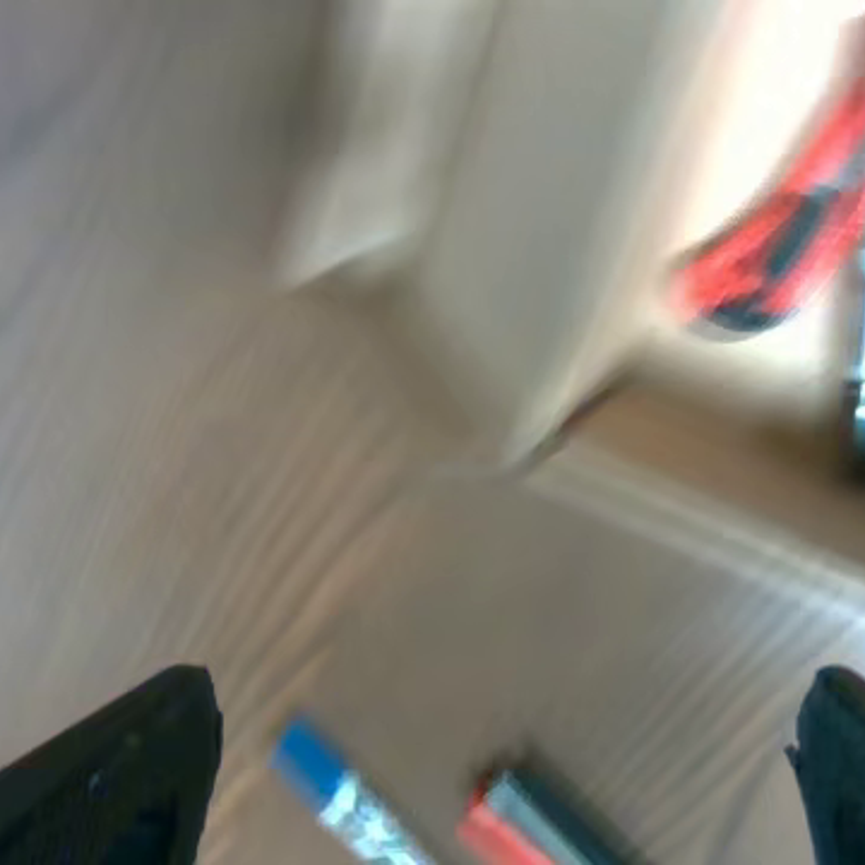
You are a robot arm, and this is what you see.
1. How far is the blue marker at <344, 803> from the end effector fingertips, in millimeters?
Approximately 321 millimeters.
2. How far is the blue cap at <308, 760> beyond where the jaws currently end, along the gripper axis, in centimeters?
About 19.9 centimeters, forward only.
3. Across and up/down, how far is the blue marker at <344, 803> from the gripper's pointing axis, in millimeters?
Shift 74 millimeters to the left and 251 millimeters down.
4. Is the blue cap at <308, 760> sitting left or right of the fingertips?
Pretty sure it's left.
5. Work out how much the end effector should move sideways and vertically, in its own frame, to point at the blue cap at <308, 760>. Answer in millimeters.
To center the blue cap at <308, 760> on the tool axis, the gripper moves 93 millimeters to the left and 238 millimeters down.
